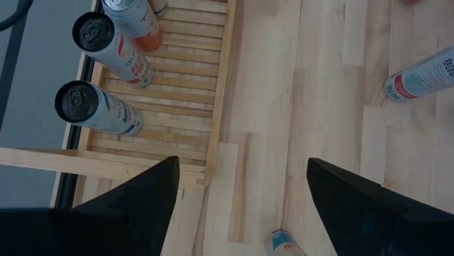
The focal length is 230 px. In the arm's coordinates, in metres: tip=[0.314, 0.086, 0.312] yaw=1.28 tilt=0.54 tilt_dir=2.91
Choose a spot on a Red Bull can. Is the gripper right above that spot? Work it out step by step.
Red Bull can: at (426, 78)
Spot straight below the gripper: (242, 174)
Gap right in the image ≈ 0.289 m
Gap up in the image ≈ 0.142 m
Image right, in the arm's axes = (cos(yaw), sin(yaw)) = (cos(1.28), sin(1.28)) = (0.287, 0.958)
Image up, in the arm's axes = (-sin(yaw), cos(yaw)) = (-0.958, 0.287)
Move = gap right · image right + gap up · image up = 0.289 · (0.287, 0.958) + 0.142 · (-0.958, 0.287) = (-0.053, 0.318) m
Goal = tip + move = (0.314, 0.086) + (-0.053, 0.318) = (0.261, 0.404) m
Length of the move = √((-0.053)² + 0.318²) = 0.322 m
Lined up (within 0.02 m)? 0.322 ≥ 0.02, so no
